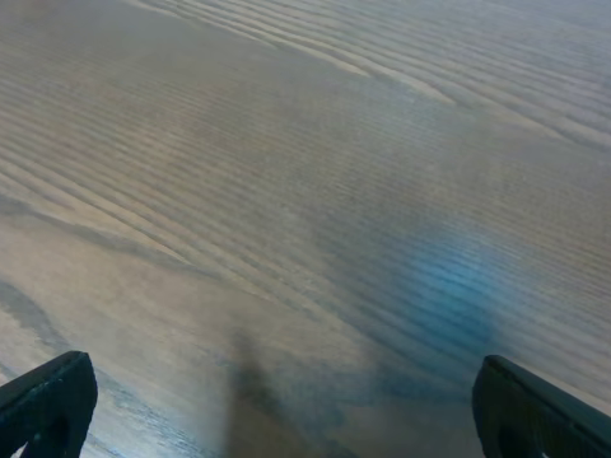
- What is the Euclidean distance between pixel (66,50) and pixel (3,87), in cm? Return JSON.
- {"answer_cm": 5.2}
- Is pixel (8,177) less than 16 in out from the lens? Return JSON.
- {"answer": true}
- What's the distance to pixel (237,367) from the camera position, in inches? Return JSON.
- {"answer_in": 7.3}
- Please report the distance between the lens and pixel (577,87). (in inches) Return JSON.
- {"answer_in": 11.9}
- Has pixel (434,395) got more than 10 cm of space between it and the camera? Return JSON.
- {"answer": true}
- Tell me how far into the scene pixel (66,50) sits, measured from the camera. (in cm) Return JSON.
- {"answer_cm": 29.0}
